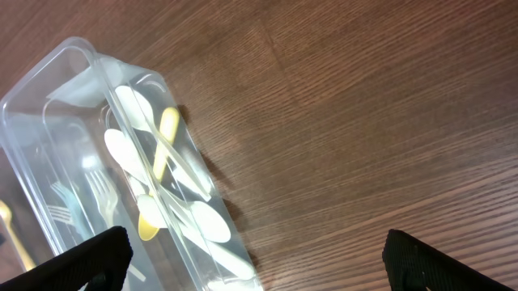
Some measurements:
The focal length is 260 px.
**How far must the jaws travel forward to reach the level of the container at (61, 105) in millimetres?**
210 mm

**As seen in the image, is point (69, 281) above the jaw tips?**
no

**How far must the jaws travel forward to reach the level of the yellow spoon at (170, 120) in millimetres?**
198 mm

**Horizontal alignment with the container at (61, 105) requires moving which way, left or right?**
left

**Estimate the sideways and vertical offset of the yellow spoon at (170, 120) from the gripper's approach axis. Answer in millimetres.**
left by 95 mm, down by 24 mm

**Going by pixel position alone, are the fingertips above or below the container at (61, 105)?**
below

